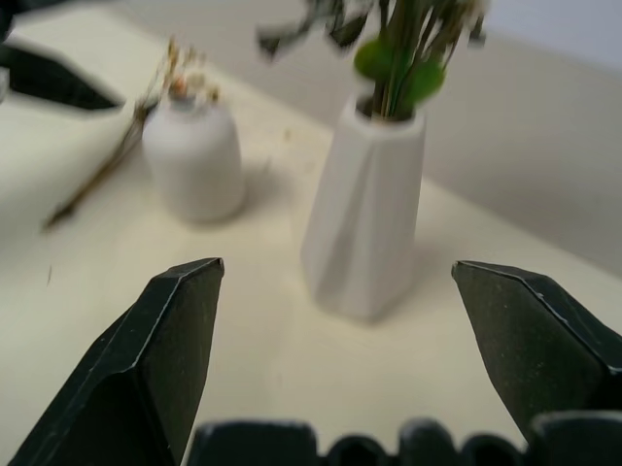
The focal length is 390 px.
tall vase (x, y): (364, 218)
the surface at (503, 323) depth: 8 cm
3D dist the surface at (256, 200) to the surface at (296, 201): 4 cm
